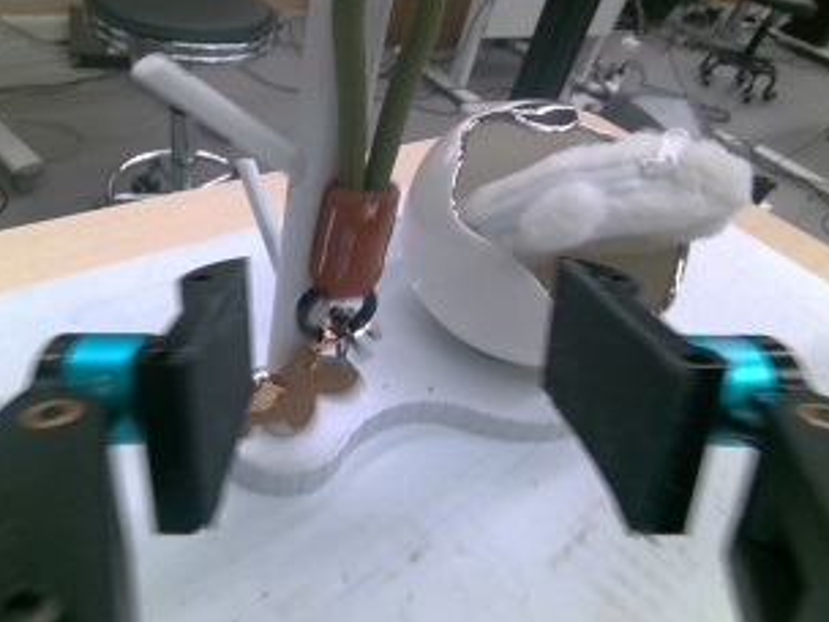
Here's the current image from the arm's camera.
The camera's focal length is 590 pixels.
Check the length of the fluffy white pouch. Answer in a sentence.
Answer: The true length of the fluffy white pouch, not its pixel size, is 11.3 cm.
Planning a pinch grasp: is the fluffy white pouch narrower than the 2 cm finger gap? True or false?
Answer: False
